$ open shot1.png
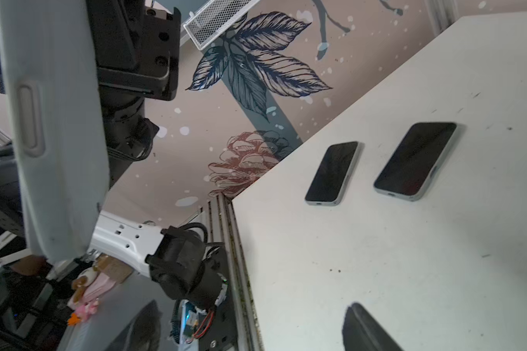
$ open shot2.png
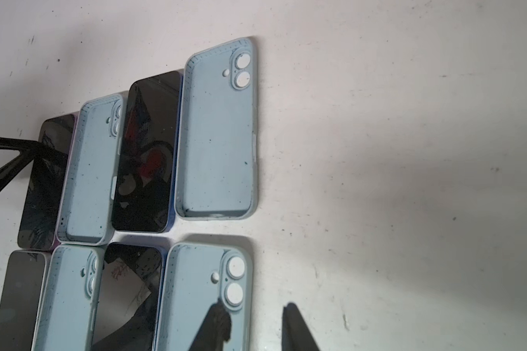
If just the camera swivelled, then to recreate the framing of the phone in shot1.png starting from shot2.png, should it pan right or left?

left

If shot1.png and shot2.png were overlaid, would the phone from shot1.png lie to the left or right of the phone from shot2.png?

right

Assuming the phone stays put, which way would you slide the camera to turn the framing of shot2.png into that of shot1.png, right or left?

left

